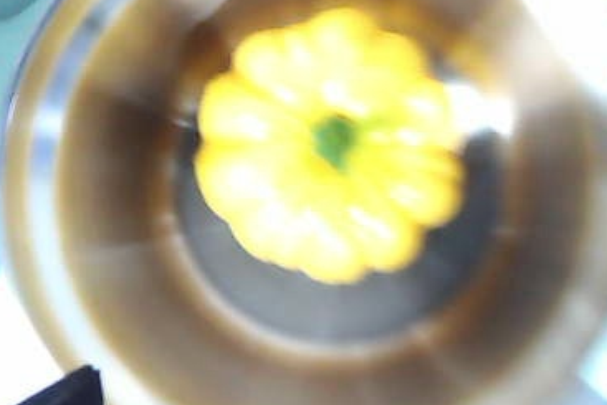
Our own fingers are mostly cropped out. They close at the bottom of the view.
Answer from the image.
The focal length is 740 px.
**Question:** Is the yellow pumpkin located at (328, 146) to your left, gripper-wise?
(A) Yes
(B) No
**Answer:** (A) Yes

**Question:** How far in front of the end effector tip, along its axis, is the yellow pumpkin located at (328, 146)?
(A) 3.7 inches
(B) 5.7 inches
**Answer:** (A) 3.7 inches

